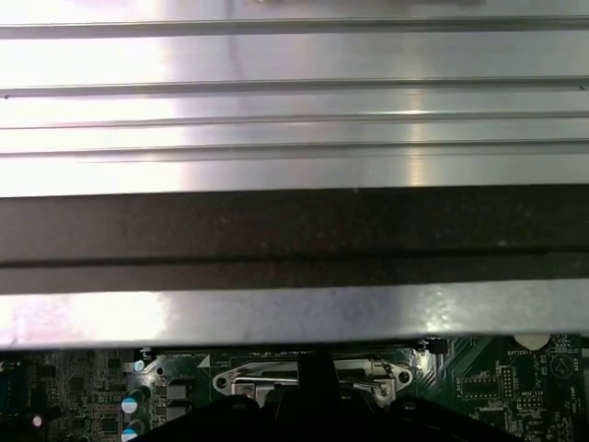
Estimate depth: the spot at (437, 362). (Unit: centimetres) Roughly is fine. Approx. 19 centimetres
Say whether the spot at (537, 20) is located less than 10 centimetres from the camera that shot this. No
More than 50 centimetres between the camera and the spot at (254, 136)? No
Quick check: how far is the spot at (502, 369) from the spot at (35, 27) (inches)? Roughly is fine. Approx. 13 inches
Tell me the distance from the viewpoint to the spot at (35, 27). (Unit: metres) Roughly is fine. Approx. 0.22 metres
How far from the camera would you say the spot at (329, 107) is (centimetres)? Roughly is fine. Approx. 22 centimetres
